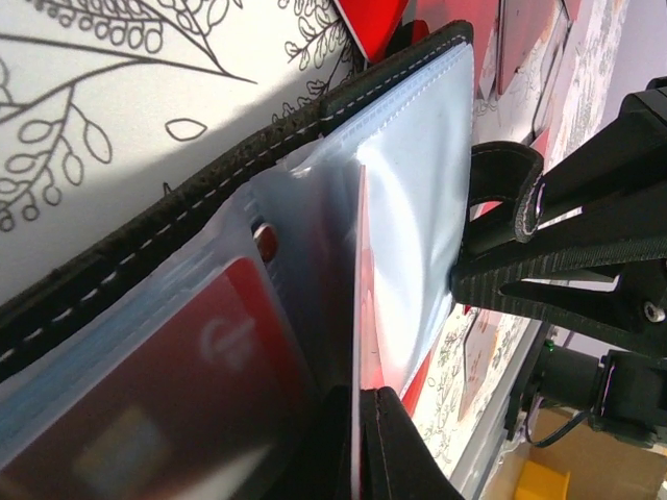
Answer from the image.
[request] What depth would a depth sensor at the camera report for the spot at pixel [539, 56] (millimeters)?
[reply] About 219 mm.
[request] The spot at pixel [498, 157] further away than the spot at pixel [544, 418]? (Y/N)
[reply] N
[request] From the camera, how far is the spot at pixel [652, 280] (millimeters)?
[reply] 133 mm or so.
